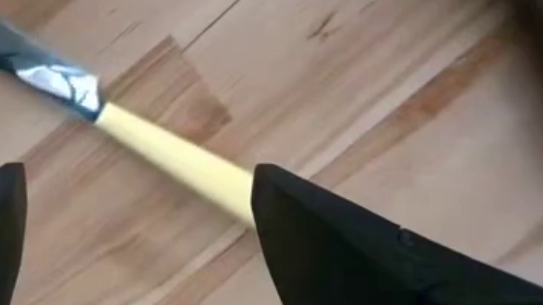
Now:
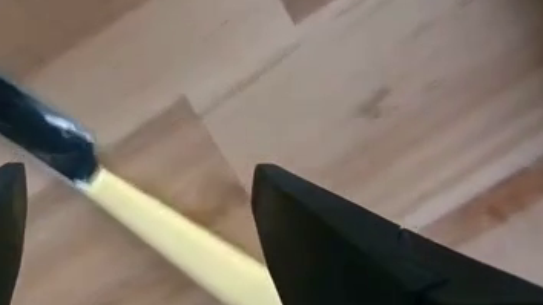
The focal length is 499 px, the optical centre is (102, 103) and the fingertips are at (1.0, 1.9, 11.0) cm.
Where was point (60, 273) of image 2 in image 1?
[78, 200]
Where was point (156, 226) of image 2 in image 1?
[159, 148]
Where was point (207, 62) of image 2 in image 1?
[185, 3]
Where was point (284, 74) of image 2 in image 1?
[247, 8]
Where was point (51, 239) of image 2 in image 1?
[67, 171]
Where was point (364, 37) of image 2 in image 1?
out of view
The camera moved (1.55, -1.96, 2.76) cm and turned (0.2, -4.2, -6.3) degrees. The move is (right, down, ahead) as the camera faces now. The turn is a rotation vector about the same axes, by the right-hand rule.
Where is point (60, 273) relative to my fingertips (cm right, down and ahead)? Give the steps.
Same point in image 1: (78, 200)
Lens distortion: small
Without the rotation = (78, 200) rotated by (-0.2, 4.2, 6.3) degrees = (104, 200)
Disparity in y = 200 − 273 = -73 px
Pixels from centre = 200 − 103 = 97 px
Depth = (focal length × move down − pixels from centre × move ahead) / disparity = (499 × (-1.96) − 97 × 2.76) / (-73) = (-978.04 − 267.72) / (-73) = -1245.76 / (-73) = 17.1 cm
Right of the camera = (x − centre x) × depth / focal length = (60 − 102) × 17.1 / 499 = -1.4 cm
Down from the camera = (y − centre y) × depth / focal length = (273 − 103) × 17.1 / 499 = 5.8 cm
Offset = (right, down, depth) − fingertips = (-1.4, 5.8, 17.1) − (1.0, 1.9, 11.0) = (-2.4, 3.9, 6.1) cm
Would the fingertips close on that exact spot? no
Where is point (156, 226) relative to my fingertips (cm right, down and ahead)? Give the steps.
Same point in image 1: (159, 148)
Lens distortion: small
Without the rotation = (159, 148) rotated by (-0.2, 4.2, 6.3) degrees = (191, 158)
Disparity in y = 158 − 226 = -68 px
Pixels from centre = 158 − 103 = 55 px
Depth = (focal length × move down − pixels from centre × move ahead) / disparity = (499 × (-1.96) − 55 × 2.76) / (-68) = (-978.04 − 151.8) / (-68) = -1129.84 / (-68) = 16.6 cm
Right of the camera = (x − centre x) × depth / focal length = (156 − 102) × 16.6 / 499 = 1.8 cm
Down from the camera = (y − centre y) × depth / focal length = (226 − 103) × 16.6 / 499 = 4.1 cm
Offset = (right, down, depth) − fingertips = (1.8, 4.1, 16.6) − (1.0, 1.9, 11.0) = (0.8, 2.2, 5.6) cm
Would the fingertips close on that exact spot? no
